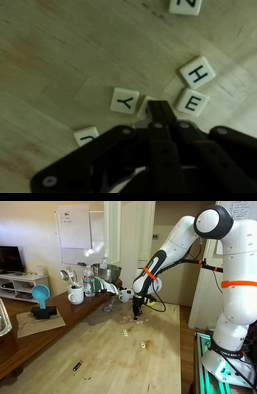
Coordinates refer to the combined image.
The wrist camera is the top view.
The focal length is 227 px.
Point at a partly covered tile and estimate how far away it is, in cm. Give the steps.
Location: (86, 135)
Edge pixels: (75, 139), (97, 130)
Span in the image = √((97 − 75)² + (139 − 130)²) = 24 px
Real span ≈ 1.9 cm
Distance = focal length × real span ÷ span in the image = 227 × 1.9 ÷ 24 = 18.0 cm
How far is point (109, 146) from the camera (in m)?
0.106
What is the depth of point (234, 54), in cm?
15.9
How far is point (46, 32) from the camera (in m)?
0.154
